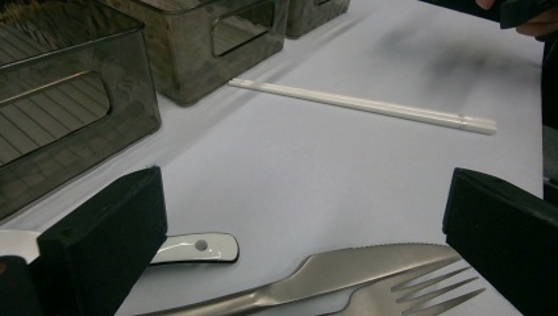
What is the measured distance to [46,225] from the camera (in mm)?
157

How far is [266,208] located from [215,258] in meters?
0.044

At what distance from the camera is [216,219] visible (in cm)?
17.1

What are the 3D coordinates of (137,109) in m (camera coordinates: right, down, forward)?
(-0.094, -0.032, 0.190)

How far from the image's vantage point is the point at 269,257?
15.8 cm

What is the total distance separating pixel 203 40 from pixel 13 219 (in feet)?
0.533

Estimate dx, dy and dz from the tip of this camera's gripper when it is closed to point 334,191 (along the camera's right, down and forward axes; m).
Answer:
(0.028, 0.016, 0.082)

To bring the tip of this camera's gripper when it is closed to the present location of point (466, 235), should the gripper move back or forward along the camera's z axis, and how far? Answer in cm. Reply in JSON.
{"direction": "back", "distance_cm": 3.5}

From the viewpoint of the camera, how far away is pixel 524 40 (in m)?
0.425

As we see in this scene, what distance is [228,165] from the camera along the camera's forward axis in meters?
0.201

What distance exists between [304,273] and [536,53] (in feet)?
1.551

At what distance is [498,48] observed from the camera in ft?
1.301

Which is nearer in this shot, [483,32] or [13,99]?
[13,99]

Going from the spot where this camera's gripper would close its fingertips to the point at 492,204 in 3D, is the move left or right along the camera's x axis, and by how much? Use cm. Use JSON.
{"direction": "right", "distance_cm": 4.2}

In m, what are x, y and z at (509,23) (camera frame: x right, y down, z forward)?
(0.188, -0.109, 0.229)

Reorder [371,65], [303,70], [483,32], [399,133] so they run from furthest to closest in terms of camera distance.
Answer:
[483,32] → [371,65] → [303,70] → [399,133]

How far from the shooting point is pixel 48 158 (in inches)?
6.19

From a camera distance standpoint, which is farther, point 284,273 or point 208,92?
point 208,92

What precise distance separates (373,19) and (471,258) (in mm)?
425

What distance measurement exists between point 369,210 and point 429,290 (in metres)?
0.055

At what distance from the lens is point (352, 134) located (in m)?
0.236

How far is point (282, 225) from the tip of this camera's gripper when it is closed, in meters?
0.070

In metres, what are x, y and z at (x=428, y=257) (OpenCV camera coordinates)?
(0.088, 0.058, 0.165)

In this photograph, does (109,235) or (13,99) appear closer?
(109,235)

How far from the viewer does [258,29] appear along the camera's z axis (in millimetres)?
296

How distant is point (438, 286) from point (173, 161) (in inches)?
7.09

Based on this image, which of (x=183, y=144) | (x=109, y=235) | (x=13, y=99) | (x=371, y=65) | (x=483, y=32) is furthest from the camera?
(x=483, y=32)
